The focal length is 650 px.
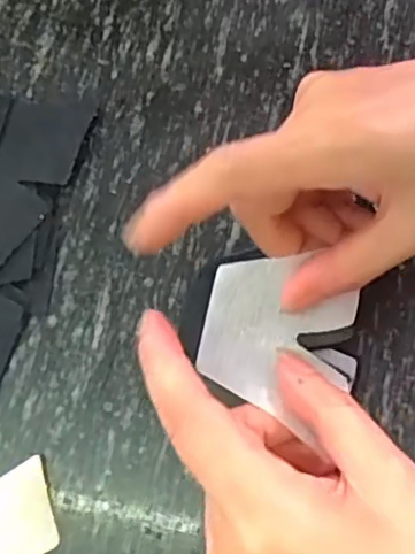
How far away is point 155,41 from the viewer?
1.041ft

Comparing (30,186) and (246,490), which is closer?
(246,490)

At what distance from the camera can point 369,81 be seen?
0.684 ft

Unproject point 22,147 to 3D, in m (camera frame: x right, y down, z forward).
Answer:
(-0.085, -0.061, 0.302)

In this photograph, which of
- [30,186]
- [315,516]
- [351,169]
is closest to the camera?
[315,516]

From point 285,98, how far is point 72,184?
0.11m

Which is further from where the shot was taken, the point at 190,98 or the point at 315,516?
the point at 190,98

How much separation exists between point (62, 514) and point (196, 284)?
0.341 ft

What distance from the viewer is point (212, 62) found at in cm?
31.1

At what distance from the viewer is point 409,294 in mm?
273

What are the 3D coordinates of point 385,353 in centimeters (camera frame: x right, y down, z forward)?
(7.5, 3.1, 26.9)

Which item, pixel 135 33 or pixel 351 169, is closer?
pixel 351 169

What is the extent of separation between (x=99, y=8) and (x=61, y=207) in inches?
4.27

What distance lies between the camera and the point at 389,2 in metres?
0.31

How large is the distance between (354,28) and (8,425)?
24.1 cm

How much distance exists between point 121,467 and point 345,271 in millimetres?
122

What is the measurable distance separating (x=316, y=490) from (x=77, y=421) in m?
0.13

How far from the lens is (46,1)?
332 mm

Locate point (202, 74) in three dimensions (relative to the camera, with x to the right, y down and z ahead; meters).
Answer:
(-0.002, -0.100, 0.310)

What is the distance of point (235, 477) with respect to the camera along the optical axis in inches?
7.17

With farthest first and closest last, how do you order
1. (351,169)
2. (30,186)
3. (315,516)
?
(30,186)
(351,169)
(315,516)

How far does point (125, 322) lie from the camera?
0.940 feet

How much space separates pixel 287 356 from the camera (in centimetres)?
23.4
